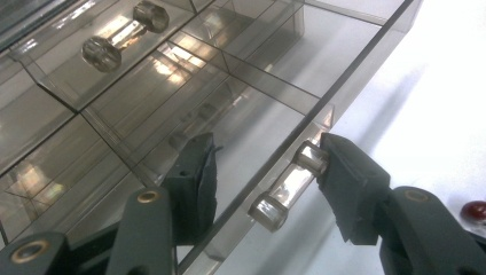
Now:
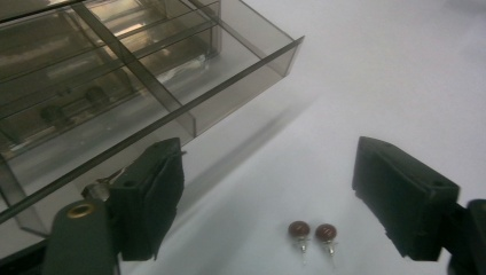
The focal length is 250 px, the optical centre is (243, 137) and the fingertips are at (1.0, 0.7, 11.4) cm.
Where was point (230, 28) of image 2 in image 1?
[322, 3]
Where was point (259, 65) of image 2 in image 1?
[383, 32]
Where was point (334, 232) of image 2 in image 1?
out of view
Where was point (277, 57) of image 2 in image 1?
[400, 16]
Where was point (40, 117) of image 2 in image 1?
[170, 146]
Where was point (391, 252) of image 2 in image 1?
out of view
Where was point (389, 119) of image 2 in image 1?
out of view
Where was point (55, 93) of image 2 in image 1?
[179, 120]
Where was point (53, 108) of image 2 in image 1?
[177, 134]
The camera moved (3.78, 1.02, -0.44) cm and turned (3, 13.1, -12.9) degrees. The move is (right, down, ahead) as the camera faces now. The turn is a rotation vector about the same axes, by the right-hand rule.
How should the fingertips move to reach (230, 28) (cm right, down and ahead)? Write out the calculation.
Match in image 1: (322, 3)
Lens distortion: small
Without the rotation = (322, 3) rotated by (-3, -13.1, 12.9) degrees = (286, 39)
Parallax in x = 286 - 230 = 56 px
Pixels from centre = 286 - 243 = 43 px
Depth = (focal length * move right - pixels from centre * move ahead) / parallax = (250 * 3.78 - 43 * (-0.44)) / 56 = (945 - (-18.92)) / 56 = 963.92 / 56 = 17.2 cm
Right of the camera = (x - centre x) * depth / focal length = (230 - 243) * 17.2 / 250 = -0.9 cm
Down from the camera = (y - centre y) * depth / focal length = (28 - 137) * 17.2 / 250 = -7.5 cm
From the fingertips = (right, down, depth) - fingertips = (-0.9, -7.5, 17.2) - (1.0, 0.7, 11.4) = (-1.9, -8.2, 5.8) cm
If I closed now, would that point be between the fingertips? no
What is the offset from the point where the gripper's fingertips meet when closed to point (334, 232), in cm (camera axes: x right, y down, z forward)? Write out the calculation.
Match in image 1: out of view, so can't triangulate
Estimated depth: about 13.2 cm
Right of the camera = (x - centre x) * depth / focal length = (334 - 243) * 13.2 / 250 = 4.8 cm
Down from the camera = (y - centre y) * depth / focal length = (232 - 137) * 13.2 / 250 = 5.0 cm
From the fingertips = (right, down, depth) - fingertips = (4.8, 5.0, 13.2) - (1.0, 0.7, 11.4) = (3.8, 4.3, 1.8) cm
If I closed now, would that point be between the fingertips? no
